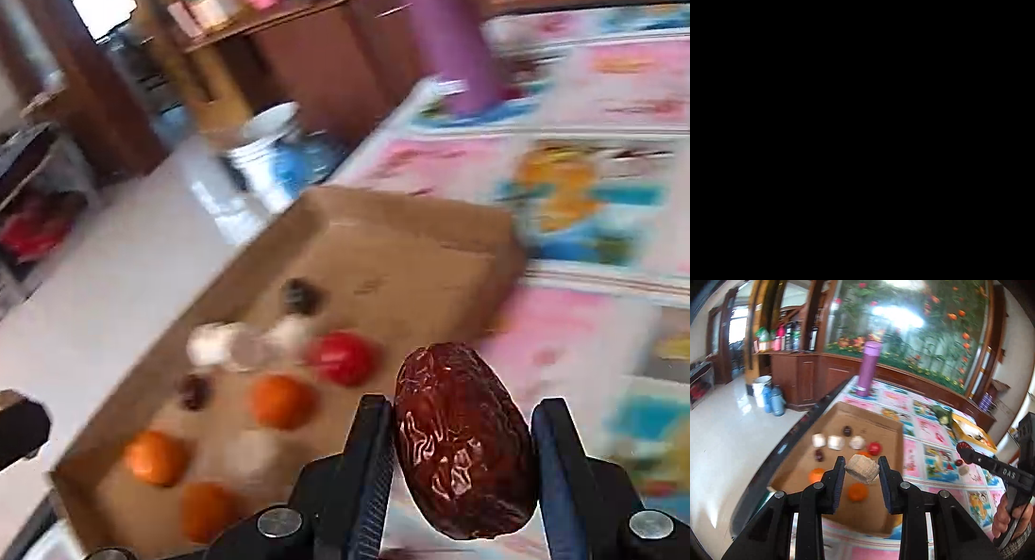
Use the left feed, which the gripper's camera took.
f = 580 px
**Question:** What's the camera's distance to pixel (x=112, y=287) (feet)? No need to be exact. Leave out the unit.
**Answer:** 9

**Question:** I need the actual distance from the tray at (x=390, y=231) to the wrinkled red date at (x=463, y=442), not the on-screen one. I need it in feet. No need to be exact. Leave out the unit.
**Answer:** 1

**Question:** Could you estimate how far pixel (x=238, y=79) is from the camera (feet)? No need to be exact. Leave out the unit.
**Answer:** 7

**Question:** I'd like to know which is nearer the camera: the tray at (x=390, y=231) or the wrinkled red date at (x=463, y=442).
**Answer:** wrinkled red date

